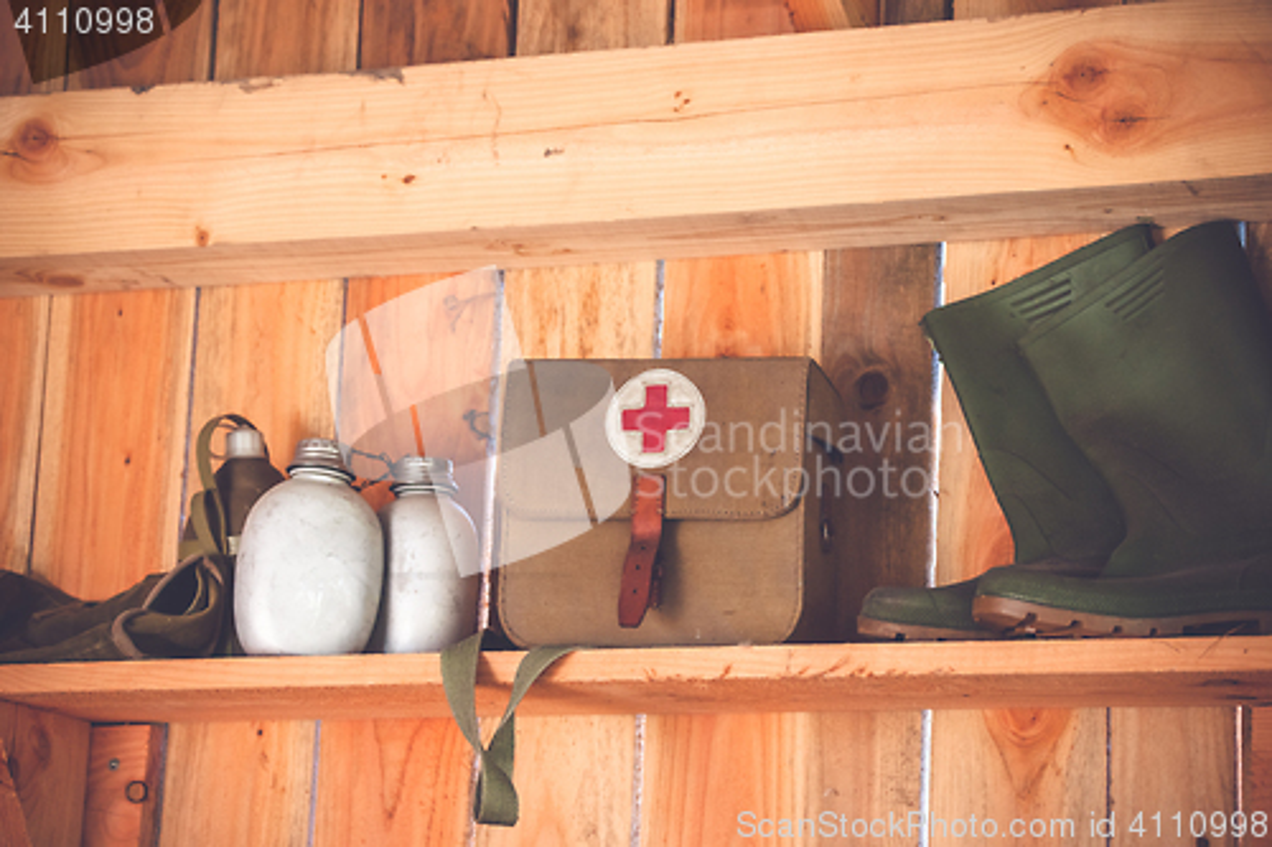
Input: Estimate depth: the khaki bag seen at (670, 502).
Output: It's roughly 186.9 centimeters from the lens.
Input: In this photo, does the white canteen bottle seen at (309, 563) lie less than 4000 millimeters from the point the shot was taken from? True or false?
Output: true
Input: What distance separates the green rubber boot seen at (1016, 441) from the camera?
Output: Looks like 194.6 centimeters.
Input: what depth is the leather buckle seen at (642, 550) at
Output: The camera is 185.6 centimeters from the leather buckle seen at (642, 550).
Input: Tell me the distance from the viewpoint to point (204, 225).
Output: 211.0 centimeters, roughly.
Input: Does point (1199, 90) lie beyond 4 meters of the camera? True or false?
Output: false
